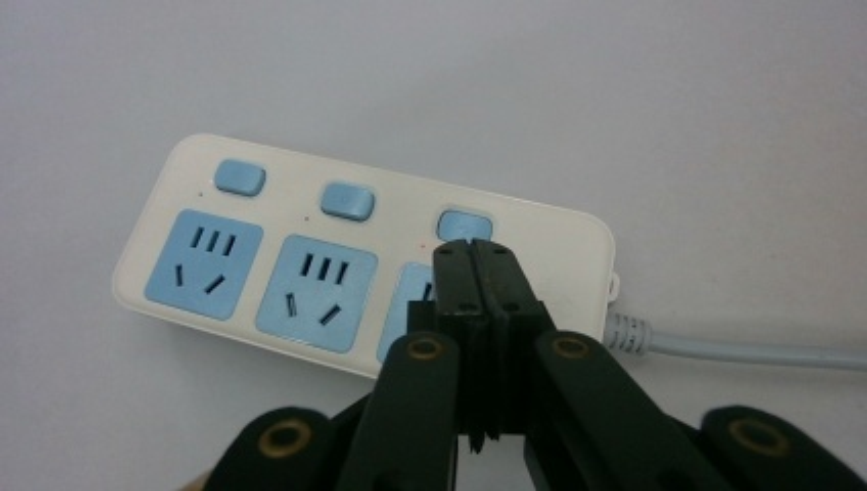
Query: Which way should a virtual pan shift the view, right or left, so that the power strip drifts toward the edge?
A) left
B) right
Result: B) right
Query: Suppose the arm on whichever side of the frame is closer handles the power strip. Is that the right-side arm?
A) no
B) yes
Result: A) no
